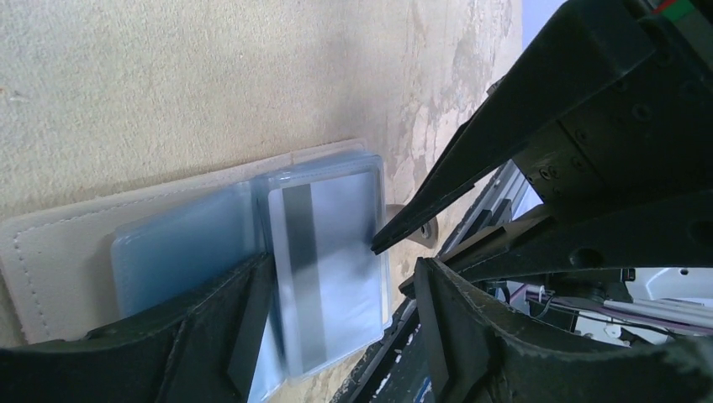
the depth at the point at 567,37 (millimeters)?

86

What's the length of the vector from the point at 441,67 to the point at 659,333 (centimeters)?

67.5

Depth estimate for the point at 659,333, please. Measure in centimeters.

64.2

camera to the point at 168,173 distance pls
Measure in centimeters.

11.9

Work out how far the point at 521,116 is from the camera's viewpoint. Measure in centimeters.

10.7

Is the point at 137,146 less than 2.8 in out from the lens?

nope

